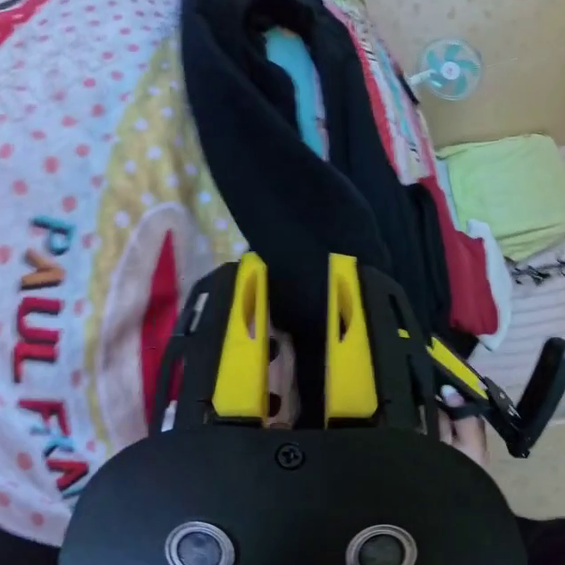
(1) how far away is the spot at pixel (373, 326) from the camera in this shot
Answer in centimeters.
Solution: 8.3
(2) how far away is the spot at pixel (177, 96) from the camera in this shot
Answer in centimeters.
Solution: 14.5
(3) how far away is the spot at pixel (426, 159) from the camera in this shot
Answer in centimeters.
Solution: 87.6
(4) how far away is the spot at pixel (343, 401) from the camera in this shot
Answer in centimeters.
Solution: 6.5
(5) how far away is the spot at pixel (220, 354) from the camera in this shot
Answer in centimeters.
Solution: 7.8
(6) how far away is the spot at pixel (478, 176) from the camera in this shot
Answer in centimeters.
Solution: 148.4
